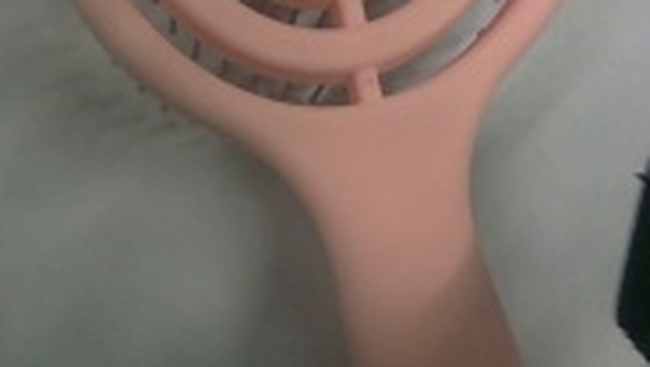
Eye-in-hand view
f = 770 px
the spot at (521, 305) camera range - 127 millimetres
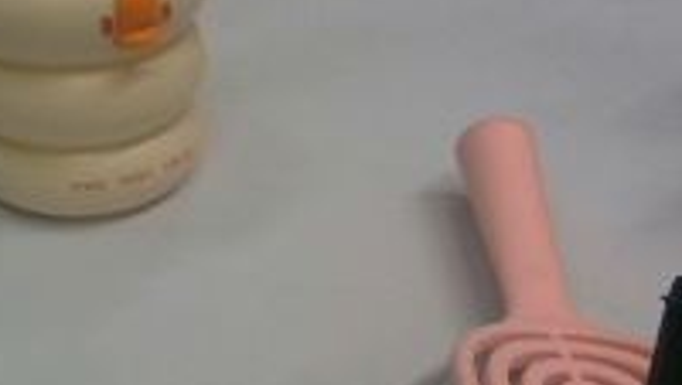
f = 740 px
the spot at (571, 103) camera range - 416 millimetres
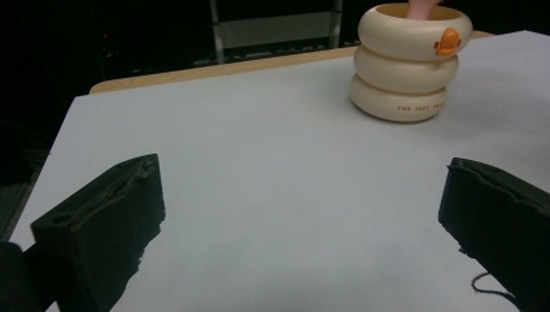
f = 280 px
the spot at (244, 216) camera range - 200 millimetres
